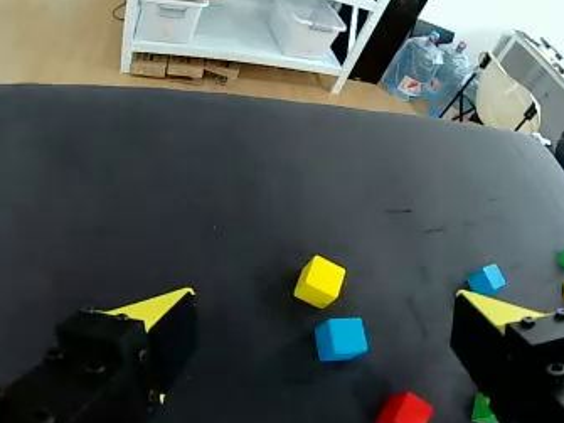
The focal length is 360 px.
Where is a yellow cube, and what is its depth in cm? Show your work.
Pixel: (320, 282)
Opposite edges: (298, 275), (340, 289)
Size in the image = sqrt((340 - 298)^2 + (289 - 275)^2) = 44 px
Real size ≈ 3.6 cm
Depth = focal length * real size / size in the image = 360 * 3.6 / 44 = 29.5 cm
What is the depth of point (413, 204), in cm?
43.6
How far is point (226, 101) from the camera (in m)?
0.420
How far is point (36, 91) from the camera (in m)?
0.302
